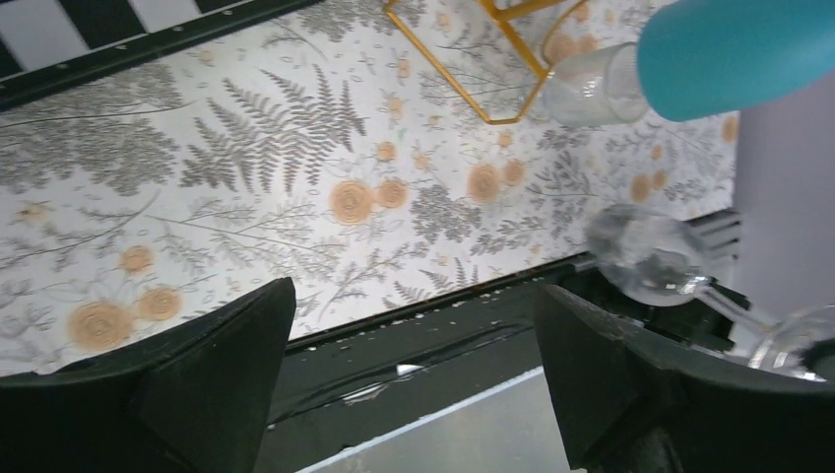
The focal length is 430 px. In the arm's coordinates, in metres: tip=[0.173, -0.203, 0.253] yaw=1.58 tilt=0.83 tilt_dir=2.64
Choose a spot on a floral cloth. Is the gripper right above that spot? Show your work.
Floral cloth: pixel (283, 153)
Going straight down, the gripper lands at: (281, 218)
Gap right in the image ≈ 0.005 m
Gap up in the image ≈ 0.055 m
Image right, in the arm's axes = (cos(yaw), sin(yaw)) = (cos(1.58), sin(1.58)) = (-0.009, 1.000)
Image up, in the arm's axes = (-sin(yaw), cos(yaw)) = (-1.000, -0.009)
Move = gap right × image right + gap up × image up = 0.005 × (-0.009, 1.000) + 0.055 × (-1.000, -0.009) = (-0.055, 0.005) m
New position = tip + move = (0.173, -0.203) + (-0.055, 0.005) = (0.118, -0.198) m
Distance to move = √((-0.055)² + 0.005²) = 0.055 m
Lined up (within 0.02 m)? 0.055 ≥ 0.02, so no
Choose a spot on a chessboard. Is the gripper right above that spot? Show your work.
Chessboard: pixel (71, 39)
Going straight down, the gripper lands at: (281, 218)
Gap right in the image ≈ -0.126 m
Gap up in the image ≈ 0.122 m
Image right, in the arm's axes = (cos(yaw), sin(yaw)) = (cos(1.58), sin(1.58)) = (-0.009, 1.000)
Image up, in the arm's axes = (-sin(yaw), cos(yaw)) = (-1.000, -0.009)
Move = gap right × image right + gap up × image up = -0.126 × (-0.009, 1.000) + 0.122 × (-1.000, -0.009) = (-0.121, -0.127) m
New position = tip + move = (0.173, -0.203) + (-0.121, -0.127) = (0.052, -0.330) m
Distance to move = √((-0.121)² + (-0.127)²) = 0.175 m
Lined up (within 0.02 m)? 0.175 ≥ 0.02, so no
